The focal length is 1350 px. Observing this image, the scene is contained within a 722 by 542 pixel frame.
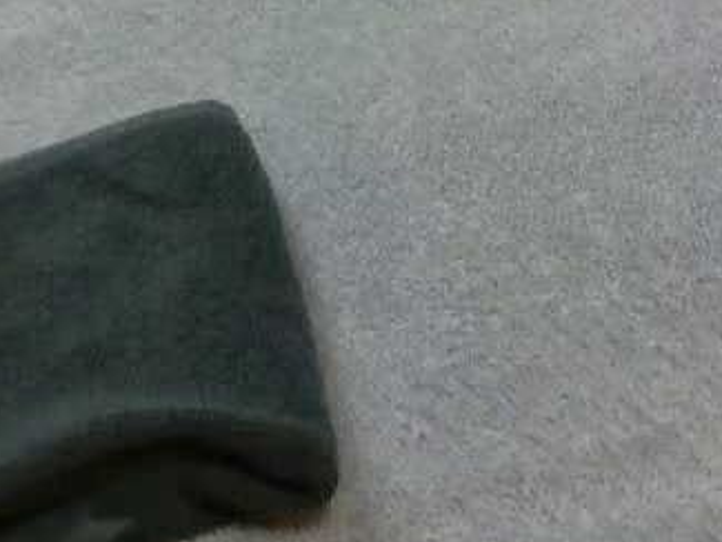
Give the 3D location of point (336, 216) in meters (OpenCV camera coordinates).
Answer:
(-0.008, -0.017, 0.431)

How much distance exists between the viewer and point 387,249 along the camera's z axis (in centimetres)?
41.9

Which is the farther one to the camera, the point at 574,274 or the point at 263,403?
the point at 574,274

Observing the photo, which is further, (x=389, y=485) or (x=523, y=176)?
(x=523, y=176)

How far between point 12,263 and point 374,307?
10.8 centimetres

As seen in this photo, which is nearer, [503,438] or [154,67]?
[503,438]

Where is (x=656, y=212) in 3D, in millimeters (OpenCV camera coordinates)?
(91, -18, 413)

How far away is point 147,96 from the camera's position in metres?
0.479

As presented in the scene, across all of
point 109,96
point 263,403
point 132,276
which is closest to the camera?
point 263,403

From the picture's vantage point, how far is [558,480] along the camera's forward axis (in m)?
0.358

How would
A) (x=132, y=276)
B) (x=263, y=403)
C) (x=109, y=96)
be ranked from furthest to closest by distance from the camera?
(x=109, y=96) > (x=132, y=276) > (x=263, y=403)

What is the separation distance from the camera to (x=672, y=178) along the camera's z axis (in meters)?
0.421

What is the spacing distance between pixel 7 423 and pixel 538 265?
0.515ft

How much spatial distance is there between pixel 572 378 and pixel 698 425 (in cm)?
3.8

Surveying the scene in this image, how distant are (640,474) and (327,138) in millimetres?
163

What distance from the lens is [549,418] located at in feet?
1.218

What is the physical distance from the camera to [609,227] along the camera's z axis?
41.2 cm

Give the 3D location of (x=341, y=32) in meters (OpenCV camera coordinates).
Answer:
(-0.007, -0.086, 0.488)

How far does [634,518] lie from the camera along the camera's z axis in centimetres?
34.8

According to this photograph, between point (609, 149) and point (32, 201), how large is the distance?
18.1 cm

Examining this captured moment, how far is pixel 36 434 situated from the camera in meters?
0.348

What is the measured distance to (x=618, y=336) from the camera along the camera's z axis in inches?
15.19

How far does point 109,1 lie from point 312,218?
14.2 centimetres
